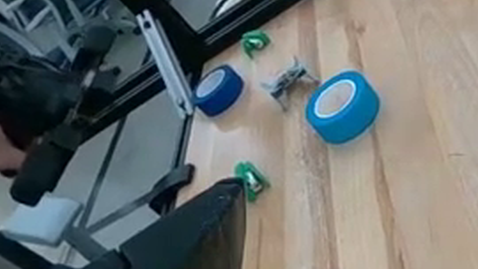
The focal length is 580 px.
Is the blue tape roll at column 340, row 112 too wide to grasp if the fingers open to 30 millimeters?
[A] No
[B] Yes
B
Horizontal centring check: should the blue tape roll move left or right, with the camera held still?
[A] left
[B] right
A
